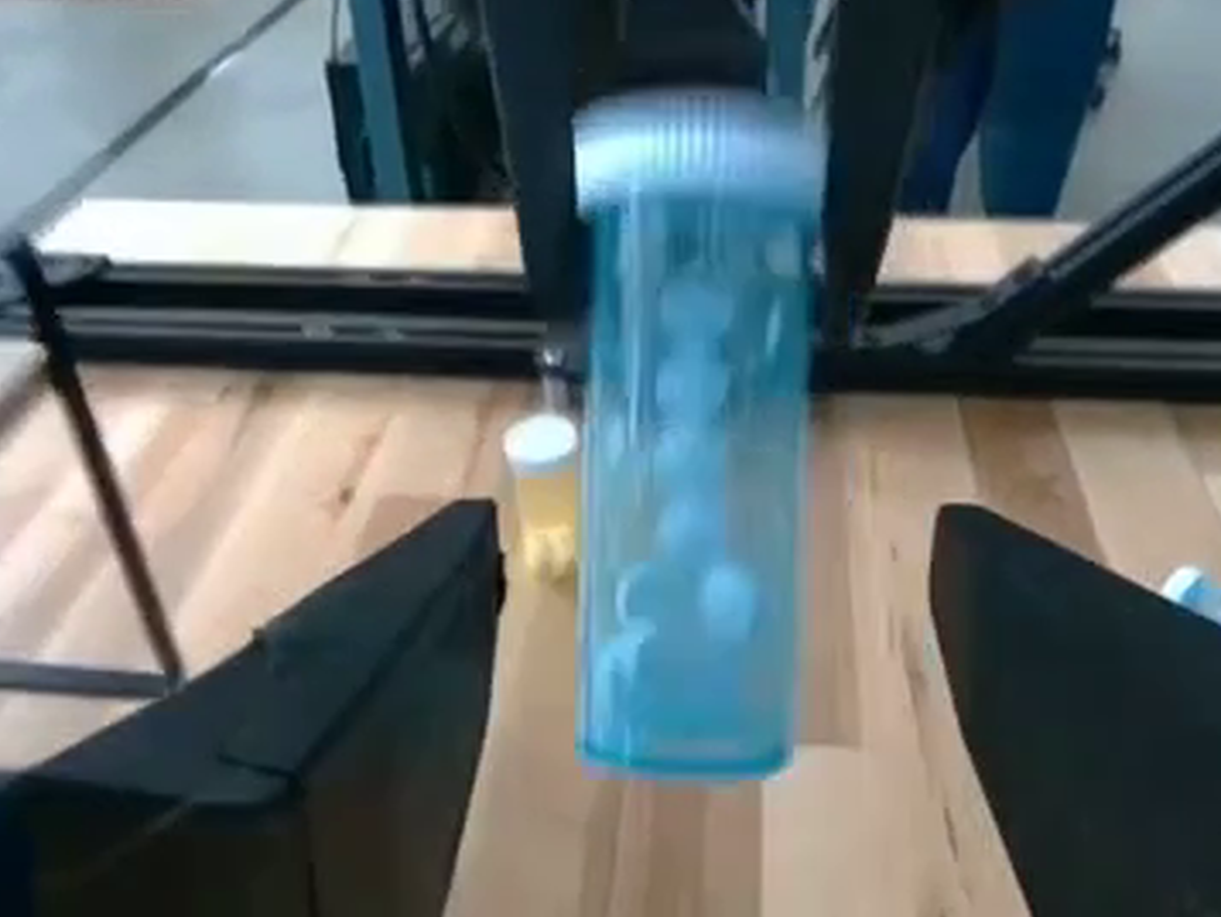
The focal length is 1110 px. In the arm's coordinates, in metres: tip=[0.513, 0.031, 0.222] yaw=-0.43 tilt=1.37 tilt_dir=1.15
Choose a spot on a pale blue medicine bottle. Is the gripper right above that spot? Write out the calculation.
Pale blue medicine bottle: at (685, 439)
Going straight down, the gripper lands at: (737, 647)
Gap right in the picture ≈ -0.005 m
Gap up in the picture ≈ 0.013 m
Picture right, in the arm's axes = (cos(yaw), sin(yaw)) = (cos(-0.43), sin(-0.43)) = (0.909, -0.417)
Picture up, in the arm's axes = (-sin(yaw), cos(yaw)) = (0.417, 0.909)
Move = gap right × picture right + gap up × picture up = -0.005 × (0.909, -0.417) + 0.013 × (0.417, 0.909) = (0.001, 0.014) m
Goal = tip + move = (0.513, 0.031) + (0.001, 0.014) = (0.514, 0.045) m
Length of the move = √(0.001² + 0.014²) = 0.014 m
Lined up (within 0.02 m)? 0.014 < 0.02, so yes
